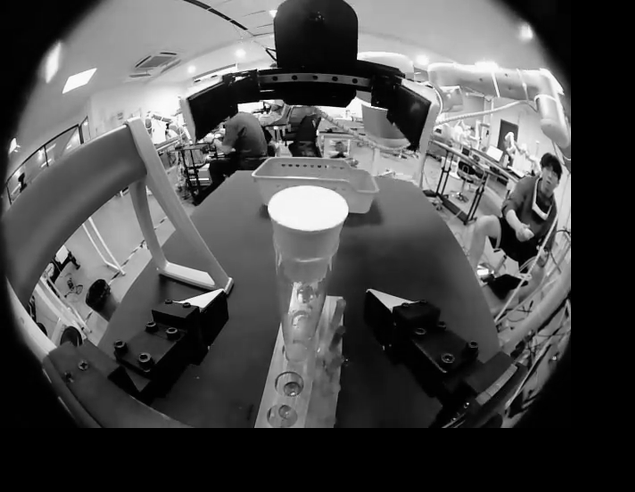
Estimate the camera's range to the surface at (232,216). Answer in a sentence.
The surface at (232,216) lies at roughly 17.5 in from the camera.
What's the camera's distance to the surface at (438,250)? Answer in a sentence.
The surface at (438,250) lies at roughly 12.7 in from the camera.
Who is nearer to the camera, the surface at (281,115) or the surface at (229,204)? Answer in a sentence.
In the comparison between the surface at (281,115) and the surface at (229,204), the closer to the camera is the surface at (229,204).
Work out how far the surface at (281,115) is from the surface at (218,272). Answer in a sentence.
The surface at (281,115) and the surface at (218,272) sit about 87.1 in from each other.
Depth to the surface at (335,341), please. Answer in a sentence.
Along the camera's viewing axis, the surface at (335,341) is 6.7 in out.
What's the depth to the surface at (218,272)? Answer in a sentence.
The camera sees the surface at (218,272) at a depth of 10.1 in.
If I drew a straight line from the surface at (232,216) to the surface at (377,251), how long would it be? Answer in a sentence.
The 3D distance between the surface at (232,216) and the surface at (377,251) comes to 13.2 in.
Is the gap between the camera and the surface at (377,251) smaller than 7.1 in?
No.
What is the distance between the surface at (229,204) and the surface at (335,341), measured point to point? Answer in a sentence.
Measured point to point, the surface at (229,204) and the surface at (335,341) are 16.9 in apart.
